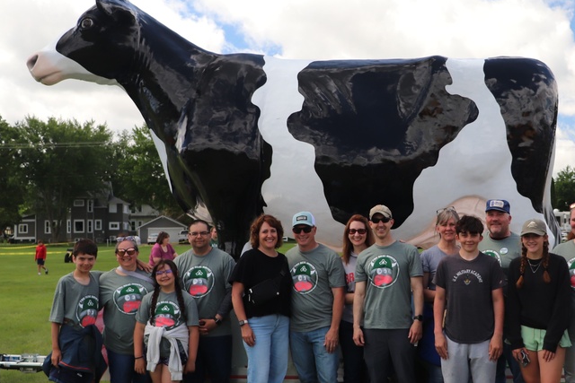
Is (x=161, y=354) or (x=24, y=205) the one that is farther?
(x=24, y=205)

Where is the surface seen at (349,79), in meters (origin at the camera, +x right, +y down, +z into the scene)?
(0.50, -0.89, 5.39)

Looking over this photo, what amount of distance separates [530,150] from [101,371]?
3.59 m

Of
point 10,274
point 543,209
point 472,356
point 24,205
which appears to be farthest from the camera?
point 24,205

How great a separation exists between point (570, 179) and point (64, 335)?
7350cm

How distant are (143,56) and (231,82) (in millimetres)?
869

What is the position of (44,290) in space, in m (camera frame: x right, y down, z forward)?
(-5.97, 2.45, 17.34)

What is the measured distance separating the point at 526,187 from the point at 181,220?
66.7m

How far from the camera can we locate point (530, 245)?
4039 millimetres

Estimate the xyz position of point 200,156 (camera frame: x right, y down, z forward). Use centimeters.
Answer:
(-66, -27, 531)

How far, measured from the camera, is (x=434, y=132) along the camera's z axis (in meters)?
5.17

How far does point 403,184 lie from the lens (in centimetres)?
517

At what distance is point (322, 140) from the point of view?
5261 mm

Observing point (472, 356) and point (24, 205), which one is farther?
point (24, 205)

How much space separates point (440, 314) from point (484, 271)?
397 mm

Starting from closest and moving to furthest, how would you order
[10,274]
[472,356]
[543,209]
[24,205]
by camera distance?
[472,356] < [543,209] < [10,274] < [24,205]

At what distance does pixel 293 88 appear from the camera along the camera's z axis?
5.45 metres

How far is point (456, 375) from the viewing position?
4.22 meters

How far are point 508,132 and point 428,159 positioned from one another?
0.65 m

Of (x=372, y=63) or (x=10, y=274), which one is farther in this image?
(x=10, y=274)

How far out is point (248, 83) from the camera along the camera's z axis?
18.1 feet

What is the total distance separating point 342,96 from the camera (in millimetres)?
5350

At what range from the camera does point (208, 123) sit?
17.8 feet
